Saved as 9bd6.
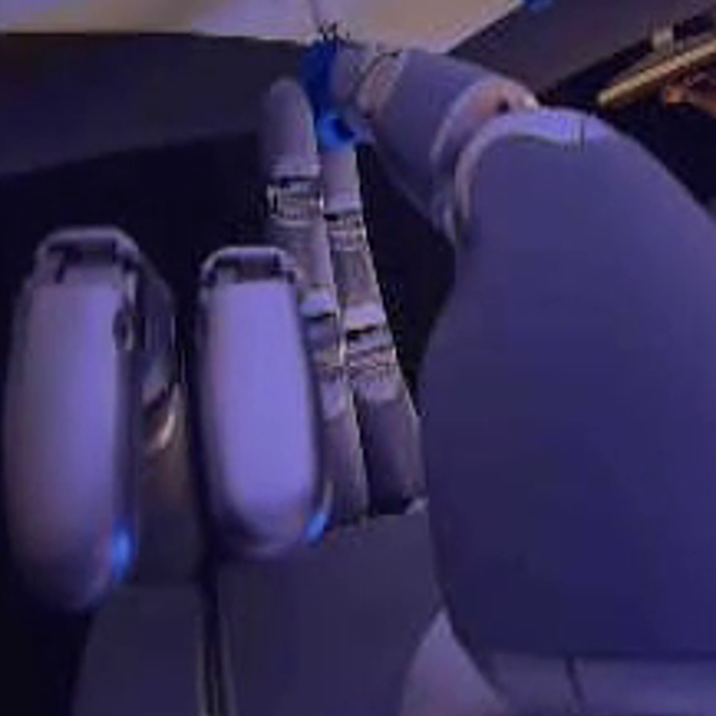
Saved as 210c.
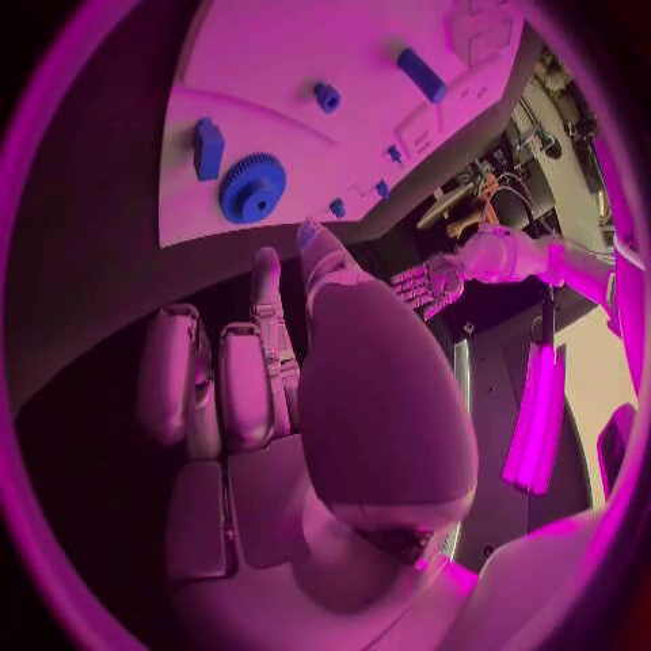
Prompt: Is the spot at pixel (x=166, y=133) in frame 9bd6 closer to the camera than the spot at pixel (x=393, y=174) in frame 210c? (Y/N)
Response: Y

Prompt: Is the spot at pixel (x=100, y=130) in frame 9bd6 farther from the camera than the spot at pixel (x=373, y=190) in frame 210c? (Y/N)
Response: N

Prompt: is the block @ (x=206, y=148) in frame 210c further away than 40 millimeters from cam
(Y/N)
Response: Y

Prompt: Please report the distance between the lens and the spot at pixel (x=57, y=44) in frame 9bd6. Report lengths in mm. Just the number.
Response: 111

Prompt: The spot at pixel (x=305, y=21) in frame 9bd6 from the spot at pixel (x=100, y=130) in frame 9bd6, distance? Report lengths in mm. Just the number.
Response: 105

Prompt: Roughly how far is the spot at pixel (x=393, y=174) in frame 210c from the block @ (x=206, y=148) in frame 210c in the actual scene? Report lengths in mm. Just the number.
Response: 313

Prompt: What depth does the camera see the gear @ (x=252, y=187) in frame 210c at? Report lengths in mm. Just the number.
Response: 122

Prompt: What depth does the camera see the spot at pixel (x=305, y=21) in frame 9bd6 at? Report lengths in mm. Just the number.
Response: 160

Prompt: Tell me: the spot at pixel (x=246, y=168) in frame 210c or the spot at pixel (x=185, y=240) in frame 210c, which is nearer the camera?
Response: spot at pixel (x=246, y=168) in frame 210c

